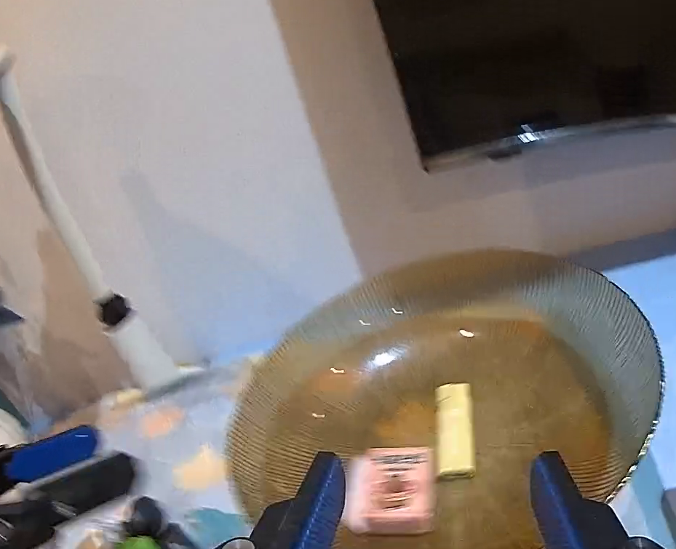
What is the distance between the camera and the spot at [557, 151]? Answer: About 39.4 centimetres from the camera.
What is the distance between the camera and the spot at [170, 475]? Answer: About 35.7 centimetres from the camera.
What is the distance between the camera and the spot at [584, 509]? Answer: About 7.3 centimetres from the camera.
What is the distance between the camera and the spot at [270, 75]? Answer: About 39.0 centimetres from the camera.
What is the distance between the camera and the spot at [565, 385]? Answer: About 27.6 centimetres from the camera.
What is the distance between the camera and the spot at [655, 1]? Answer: About 22.9 centimetres from the camera.
